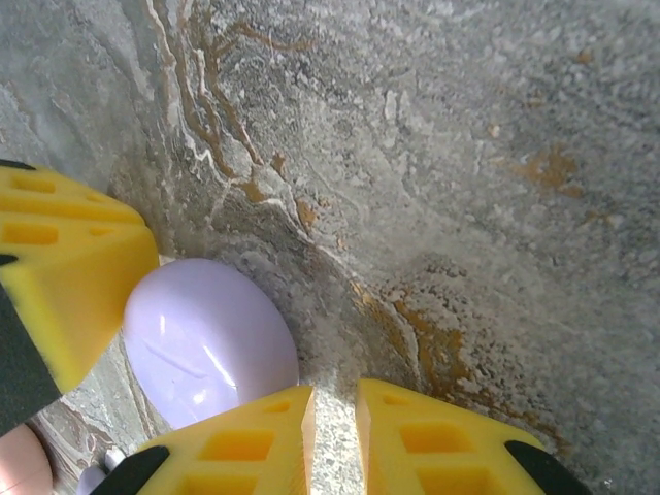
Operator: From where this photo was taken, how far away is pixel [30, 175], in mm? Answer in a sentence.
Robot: The range from the camera to pixel [30, 175] is 113mm.
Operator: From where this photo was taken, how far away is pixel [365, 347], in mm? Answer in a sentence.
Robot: The range from the camera to pixel [365, 347] is 90mm.
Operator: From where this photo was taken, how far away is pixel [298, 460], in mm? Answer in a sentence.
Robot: The range from the camera to pixel [298, 460] is 65mm.
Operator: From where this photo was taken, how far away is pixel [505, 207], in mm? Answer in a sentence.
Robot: The range from the camera to pixel [505, 207] is 69mm.
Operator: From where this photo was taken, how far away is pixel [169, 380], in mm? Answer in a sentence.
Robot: The range from the camera to pixel [169, 380] is 91mm.
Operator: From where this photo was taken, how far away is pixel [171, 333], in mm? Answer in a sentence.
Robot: The range from the camera to pixel [171, 333] is 87mm.
